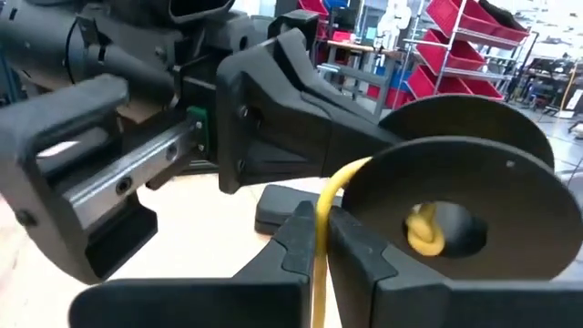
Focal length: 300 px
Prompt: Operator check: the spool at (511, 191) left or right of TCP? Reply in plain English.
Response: Hmm, right.

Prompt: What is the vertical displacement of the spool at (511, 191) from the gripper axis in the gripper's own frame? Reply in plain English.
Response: The spool at (511, 191) is 20 millimetres up.

